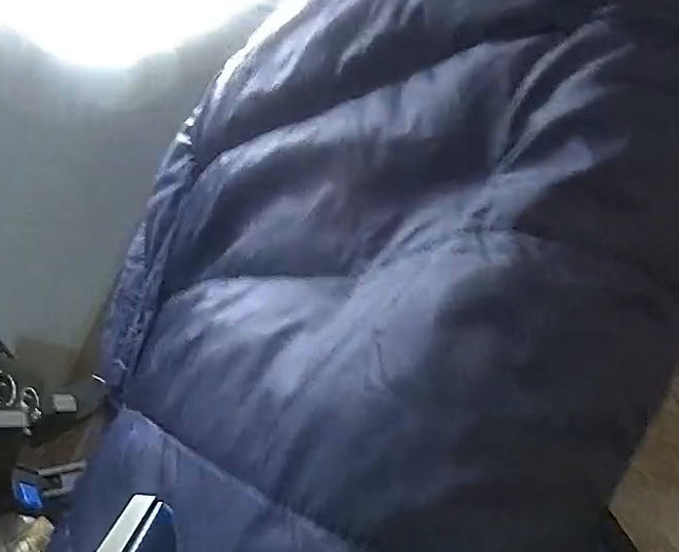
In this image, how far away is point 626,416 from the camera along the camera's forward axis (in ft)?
0.305

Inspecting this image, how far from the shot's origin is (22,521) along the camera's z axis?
326mm

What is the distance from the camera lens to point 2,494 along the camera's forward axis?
32.5 centimetres

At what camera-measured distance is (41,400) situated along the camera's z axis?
0.397 meters

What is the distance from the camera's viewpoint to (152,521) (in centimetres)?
11.0

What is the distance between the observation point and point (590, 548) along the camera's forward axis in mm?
93
